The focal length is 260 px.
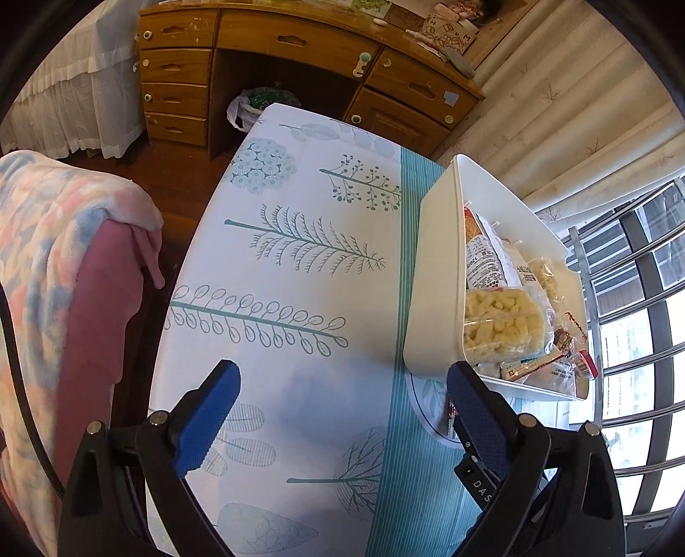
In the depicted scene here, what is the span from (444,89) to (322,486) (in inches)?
36.46

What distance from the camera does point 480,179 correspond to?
27.6cm

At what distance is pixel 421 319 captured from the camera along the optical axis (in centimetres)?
22.4

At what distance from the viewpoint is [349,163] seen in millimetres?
303

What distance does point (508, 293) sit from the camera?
7.64 inches

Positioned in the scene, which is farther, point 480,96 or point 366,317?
point 480,96

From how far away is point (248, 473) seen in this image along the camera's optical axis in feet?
0.531

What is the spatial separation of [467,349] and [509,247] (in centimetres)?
22.5

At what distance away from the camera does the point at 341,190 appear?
0.284 meters

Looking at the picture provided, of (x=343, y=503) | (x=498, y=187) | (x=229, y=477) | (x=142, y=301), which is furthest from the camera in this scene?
(x=142, y=301)

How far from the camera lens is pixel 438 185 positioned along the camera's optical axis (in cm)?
27.4

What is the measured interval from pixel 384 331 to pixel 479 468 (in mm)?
153

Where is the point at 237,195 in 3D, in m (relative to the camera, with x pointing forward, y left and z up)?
(0.237, 0.103, 0.095)

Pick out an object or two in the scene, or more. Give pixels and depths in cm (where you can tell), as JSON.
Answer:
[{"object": "white bin", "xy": [437, 274], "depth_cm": 22.2}, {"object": "wooden desk", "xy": [300, 56]}, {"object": "barred window", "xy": [634, 321]}]

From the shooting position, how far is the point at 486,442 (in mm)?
70

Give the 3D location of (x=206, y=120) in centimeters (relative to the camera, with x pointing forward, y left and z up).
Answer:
(76.4, 52.2, 66.0)

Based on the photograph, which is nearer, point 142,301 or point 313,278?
point 313,278

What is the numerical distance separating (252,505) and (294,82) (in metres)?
1.353
